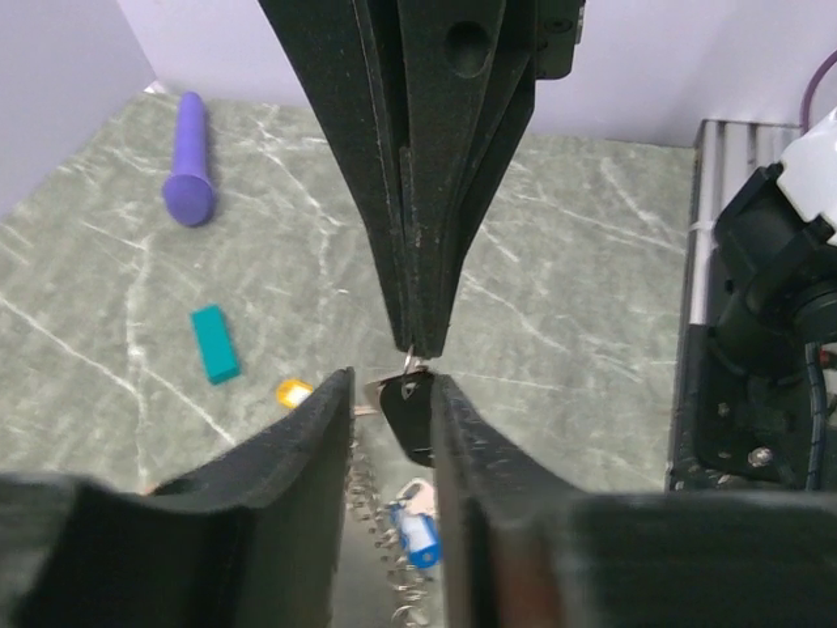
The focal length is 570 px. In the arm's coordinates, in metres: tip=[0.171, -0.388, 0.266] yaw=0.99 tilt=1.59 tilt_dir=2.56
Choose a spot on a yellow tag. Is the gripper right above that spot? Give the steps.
Yellow tag: pixel (288, 391)
Spot straight below the gripper: (396, 399)
Gap right in the image: about -0.124 m
Gap up in the image: about 0.158 m
Image right, in the arm's axes = (cos(yaw), sin(yaw)) = (cos(0.99), sin(0.99)) = (0.549, 0.836)
Image up, in the arm's axes = (-sin(yaw), cos(yaw)) = (-0.836, 0.549)
Move = gap right * image right + gap up * image up = -0.124 * (0.549, 0.836) + 0.158 * (-0.836, 0.549) = (-0.200, -0.017) m
Goal = tip + move = (0.171, -0.388) + (-0.200, -0.017) = (-0.029, -0.405) m
Distance to move = sqrt((-0.200)^2 + (-0.017)^2) = 0.201 m
Lined up (within 0.02 m)? 0.201 >= 0.02, so no
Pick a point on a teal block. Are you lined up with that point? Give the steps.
Teal block: pixel (215, 343)
Spot straight below the gripper: (396, 399)
Gap right in the image: about -0.190 m
Gap up in the image: about 0.202 m
Image right, in the arm's axes = (cos(yaw), sin(yaw)) = (cos(0.99), sin(0.99)) = (0.549, 0.836)
Image up, in the arm's axes = (-sin(yaw), cos(yaw)) = (-0.836, 0.549)
Move = gap right * image right + gap up * image up = -0.190 * (0.549, 0.836) + 0.202 * (-0.836, 0.549) = (-0.273, -0.048) m
Goal = tip + move = (0.171, -0.388) + (-0.273, -0.048) = (-0.102, -0.436) m
Distance to move = sqrt((-0.273)^2 + (-0.048)^2) = 0.277 m
Lined up (within 0.02 m)? 0.277 >= 0.02, so no
